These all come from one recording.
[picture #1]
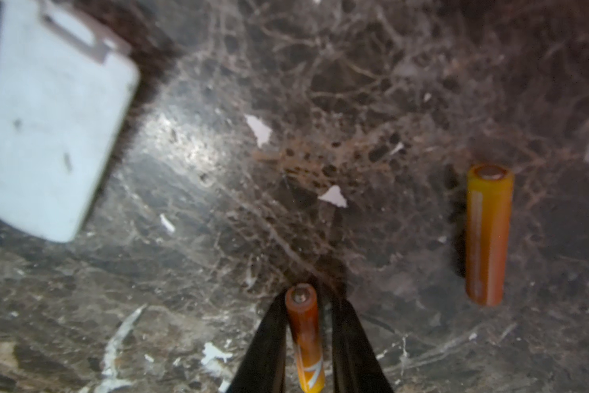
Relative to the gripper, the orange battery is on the right.
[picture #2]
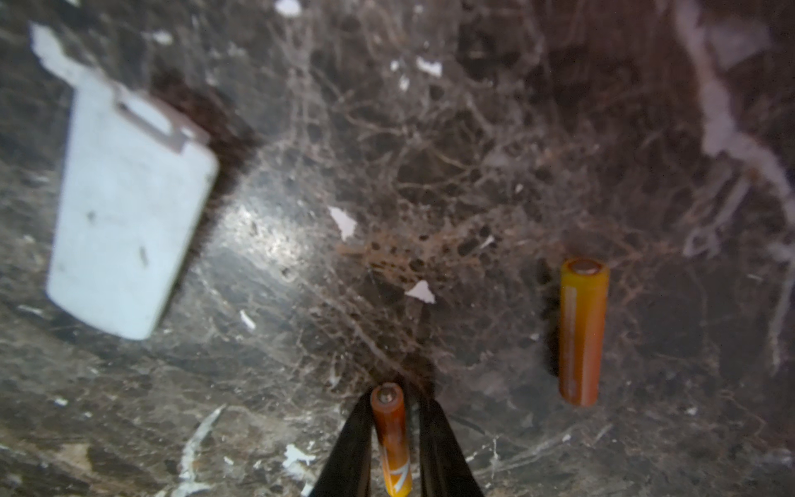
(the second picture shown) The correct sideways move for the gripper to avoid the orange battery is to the left.
